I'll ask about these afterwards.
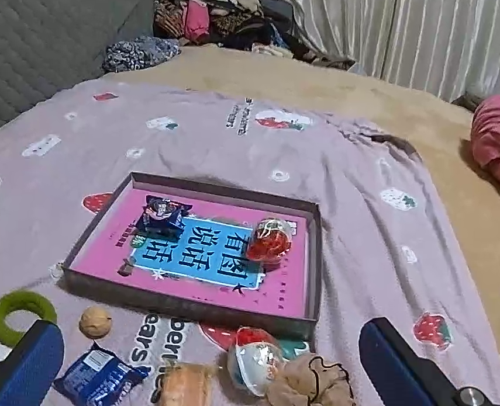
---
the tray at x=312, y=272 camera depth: 45.9 cm
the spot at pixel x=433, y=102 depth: 141.2 cm
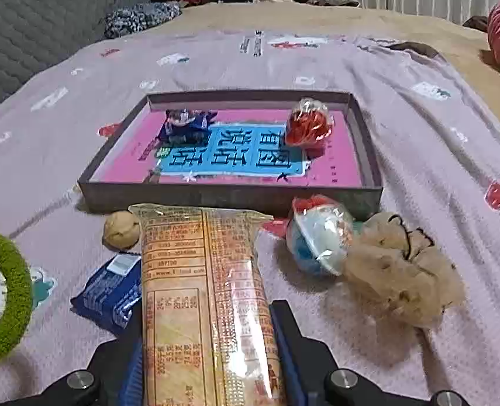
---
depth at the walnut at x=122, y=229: 30.4 cm
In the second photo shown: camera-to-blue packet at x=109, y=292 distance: 23.7 cm
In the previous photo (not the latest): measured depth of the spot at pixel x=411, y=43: 237.0 cm
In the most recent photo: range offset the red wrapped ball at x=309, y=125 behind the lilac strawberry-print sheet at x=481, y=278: 14.2 cm
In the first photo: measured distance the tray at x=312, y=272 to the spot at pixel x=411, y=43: 259.5 cm
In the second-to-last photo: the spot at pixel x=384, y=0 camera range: 222.6 cm
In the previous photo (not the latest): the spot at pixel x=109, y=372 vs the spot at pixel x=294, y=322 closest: the spot at pixel x=109, y=372
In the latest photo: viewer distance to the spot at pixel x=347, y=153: 41.0 cm
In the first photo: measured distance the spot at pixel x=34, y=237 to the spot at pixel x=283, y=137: 54.7 cm
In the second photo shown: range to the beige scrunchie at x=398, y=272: 19.5 cm
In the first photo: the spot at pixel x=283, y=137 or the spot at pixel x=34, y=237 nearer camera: the spot at pixel x=34, y=237
